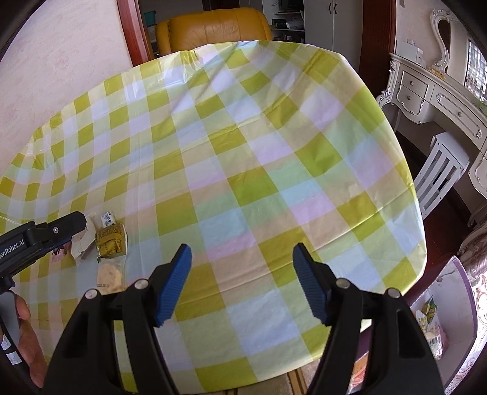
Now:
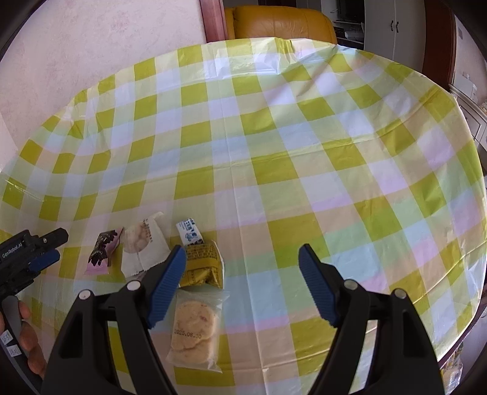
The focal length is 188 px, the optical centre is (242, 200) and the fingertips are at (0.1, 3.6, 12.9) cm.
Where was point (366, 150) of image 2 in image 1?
[249, 131]
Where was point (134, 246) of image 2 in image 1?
[78, 237]
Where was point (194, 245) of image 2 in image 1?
[107, 227]
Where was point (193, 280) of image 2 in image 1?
[106, 250]
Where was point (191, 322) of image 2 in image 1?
[105, 277]
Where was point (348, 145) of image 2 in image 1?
[231, 130]
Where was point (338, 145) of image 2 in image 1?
[222, 133]
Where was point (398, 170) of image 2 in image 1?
[283, 140]
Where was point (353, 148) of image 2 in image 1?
[236, 132]
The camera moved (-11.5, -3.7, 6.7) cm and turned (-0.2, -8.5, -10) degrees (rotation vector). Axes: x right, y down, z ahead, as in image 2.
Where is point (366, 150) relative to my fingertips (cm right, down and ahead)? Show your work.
Match in image 1: (249, 131)
Lens distortion: too large to triangulate
Estimated depth ≈ 24.1 cm
Right of the camera ≈ 19.4 cm
Down from the camera ≈ -7.8 cm
From the fingertips = (right, down, depth) − fingertips = (19.4, -7.8, 24.1) − (0.1, 3.6, 12.9) = (19.3, -11.4, 11.2) cm
If I closed now, would that point be between the fingertips? no
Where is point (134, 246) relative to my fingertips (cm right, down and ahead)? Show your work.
Match in image 1: (78, 237)
Lens distortion: too large to triangulate
Estimated depth ≈ 17.6 cm
Right of the camera ≈ -11.7 cm
Down from the camera ≈ 5.1 cm
From the fingertips = (right, down, depth) − fingertips = (-11.7, 5.1, 17.6) − (0.1, 3.6, 12.9) = (-11.8, 1.5, 4.7) cm
If I closed now, would that point be between the fingertips? no
